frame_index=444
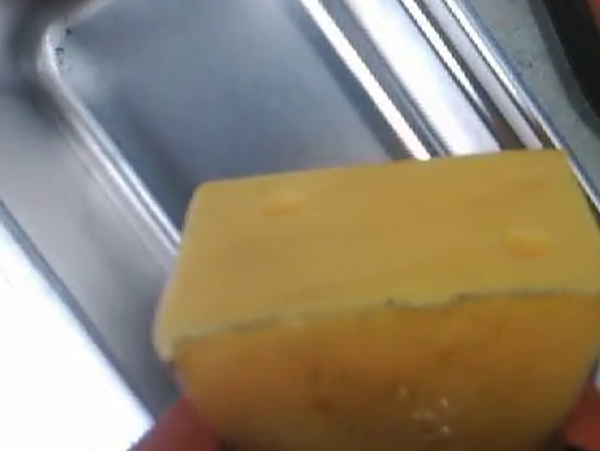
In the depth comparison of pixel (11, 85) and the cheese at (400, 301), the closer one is the cheese at (400, 301).
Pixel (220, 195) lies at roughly 100 millimeters from the camera.
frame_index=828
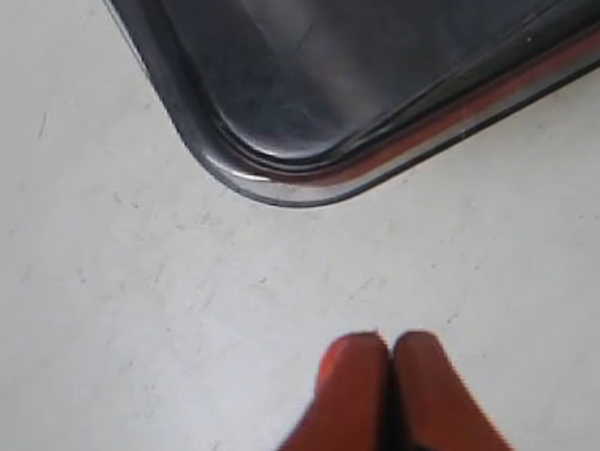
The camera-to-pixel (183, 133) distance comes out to 238 millimeters.
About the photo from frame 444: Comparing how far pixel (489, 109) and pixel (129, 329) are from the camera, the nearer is pixel (489, 109).
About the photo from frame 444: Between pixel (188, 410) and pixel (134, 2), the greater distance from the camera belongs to pixel (134, 2).
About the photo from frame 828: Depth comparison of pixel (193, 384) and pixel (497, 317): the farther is pixel (193, 384).
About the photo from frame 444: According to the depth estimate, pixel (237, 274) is 87 millimeters from the camera.
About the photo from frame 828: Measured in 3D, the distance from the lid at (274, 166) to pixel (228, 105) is 23 millimeters.
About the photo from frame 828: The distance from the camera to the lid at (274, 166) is 227 millimeters.
